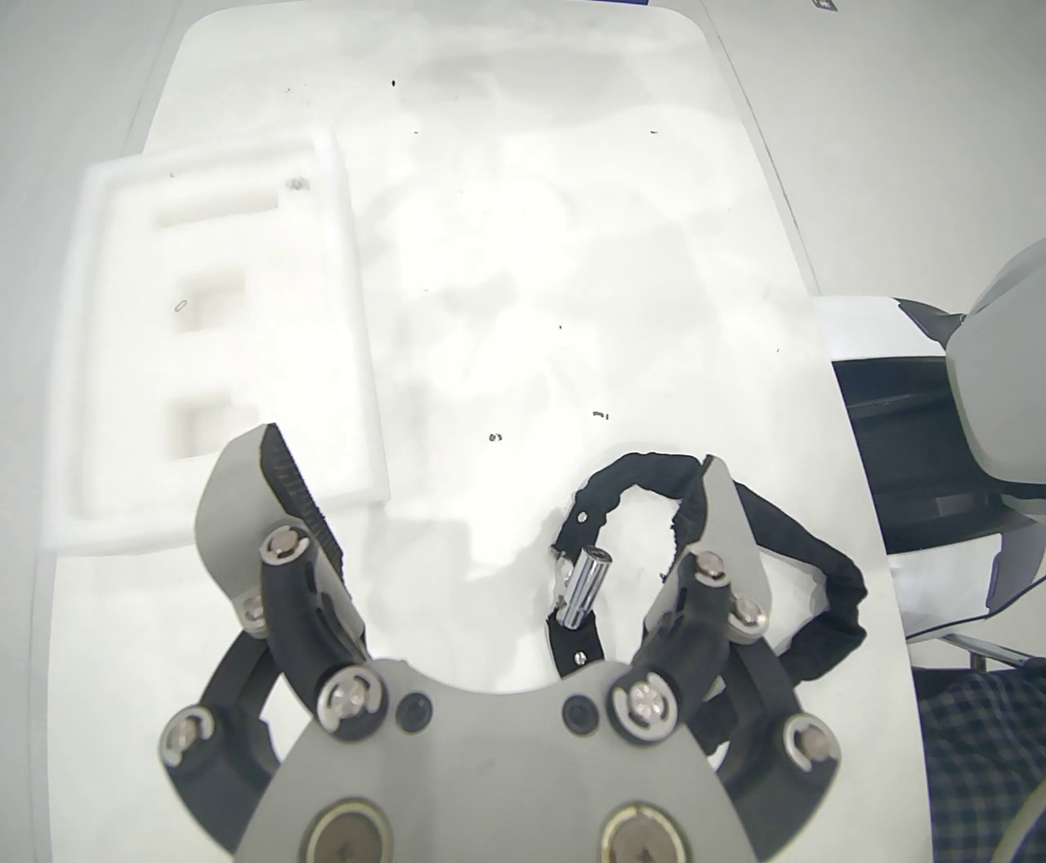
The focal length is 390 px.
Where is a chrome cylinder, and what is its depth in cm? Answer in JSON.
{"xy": [593, 561], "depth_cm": 22.3}
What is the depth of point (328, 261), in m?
0.277
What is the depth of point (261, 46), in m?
0.373
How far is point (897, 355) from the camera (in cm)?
61.8
